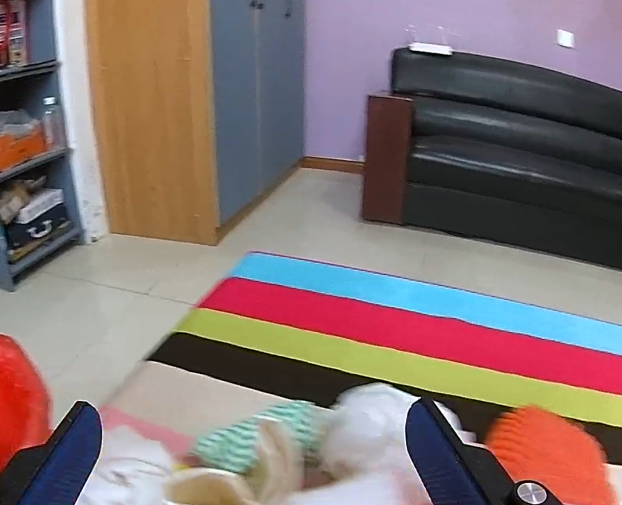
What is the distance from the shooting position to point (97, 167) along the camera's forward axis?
1.503m

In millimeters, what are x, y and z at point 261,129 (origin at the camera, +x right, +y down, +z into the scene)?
(-202, -526, 1759)

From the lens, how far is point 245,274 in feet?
1.542

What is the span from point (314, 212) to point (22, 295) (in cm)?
123.6

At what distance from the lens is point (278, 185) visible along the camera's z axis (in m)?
2.149

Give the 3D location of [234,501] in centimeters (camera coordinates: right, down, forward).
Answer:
(-2.8, 10.0, 14.8)

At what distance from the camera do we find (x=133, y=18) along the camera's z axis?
48.06 inches

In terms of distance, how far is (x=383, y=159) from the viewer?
165.9 cm

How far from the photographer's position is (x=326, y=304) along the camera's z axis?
1.381 ft

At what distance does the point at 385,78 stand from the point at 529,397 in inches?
87.04

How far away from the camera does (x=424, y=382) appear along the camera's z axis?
32.8cm

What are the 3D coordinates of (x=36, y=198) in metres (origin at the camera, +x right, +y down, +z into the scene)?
(-0.981, -0.222, 1.304)

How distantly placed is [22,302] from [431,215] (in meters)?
1.550

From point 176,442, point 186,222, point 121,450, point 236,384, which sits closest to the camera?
point 121,450

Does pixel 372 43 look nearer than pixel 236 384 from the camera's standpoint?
No

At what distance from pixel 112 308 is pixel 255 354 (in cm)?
94.8

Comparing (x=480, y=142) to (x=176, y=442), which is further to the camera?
(x=480, y=142)

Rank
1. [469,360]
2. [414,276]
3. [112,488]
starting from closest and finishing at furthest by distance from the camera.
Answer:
1. [112,488]
2. [469,360]
3. [414,276]

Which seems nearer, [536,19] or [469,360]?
[469,360]

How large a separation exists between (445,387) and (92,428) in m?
0.293

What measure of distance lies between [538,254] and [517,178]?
34.3cm

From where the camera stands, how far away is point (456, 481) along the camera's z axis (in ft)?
0.252

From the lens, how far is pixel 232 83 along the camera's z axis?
1.426m
